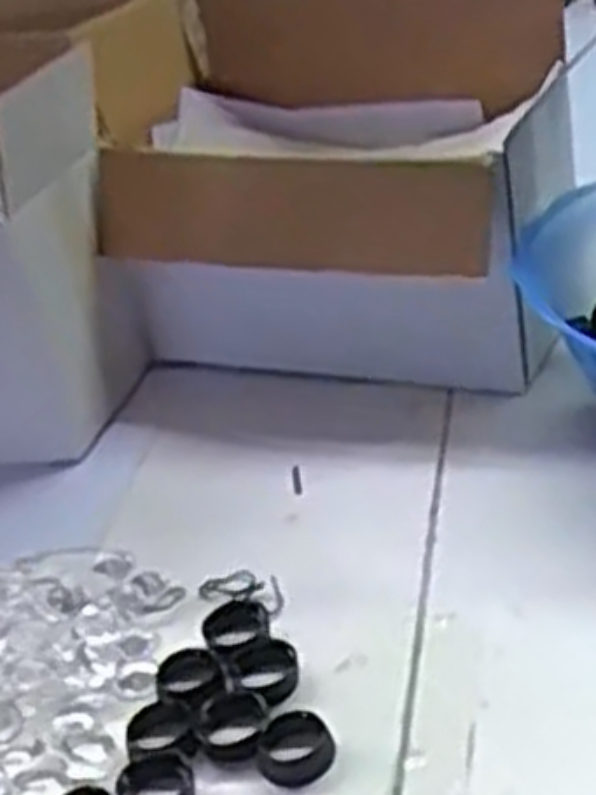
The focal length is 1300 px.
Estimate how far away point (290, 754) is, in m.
0.492
